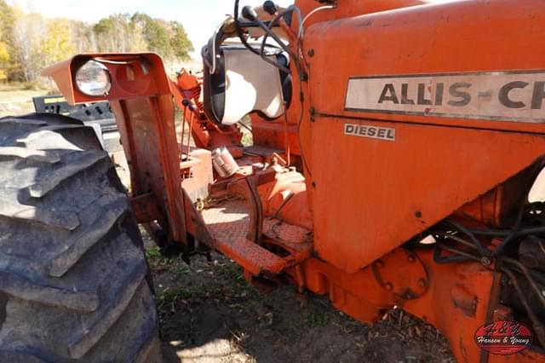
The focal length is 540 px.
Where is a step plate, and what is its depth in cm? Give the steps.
Pixel: (246, 250)
Edges: (203, 218), (307, 257)
Apparent size = √((307 − 203)² + (257 − 218)²) = 111 px
True size ≈ 49.6 cm
Depth = focal length × true size ÷ apparent size = 540 × 49.6 ÷ 111 = 241.3 cm
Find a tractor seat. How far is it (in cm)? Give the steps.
Pixel: (244, 86)
Edges: (203, 89), (290, 82)
Apparent size = √((290 − 203)² + (89 − 82)²) = 87 px
True size ≈ 41.0 cm
Depth = focal length × true size ÷ apparent size = 540 × 41.0 ÷ 87 = 254.5 cm
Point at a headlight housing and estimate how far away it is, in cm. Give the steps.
Pixel: (93, 78)
Edges: (79, 67), (108, 91)
Apparent size = √((108 − 79)² + (91 − 67)²) = 38 px
True size ≈ 14.7 cm
Depth = focal length × true size ÷ apparent size = 540 × 14.7 ÷ 38 = 208.9 cm
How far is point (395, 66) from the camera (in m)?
1.669
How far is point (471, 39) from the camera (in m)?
1.521
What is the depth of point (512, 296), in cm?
172.1
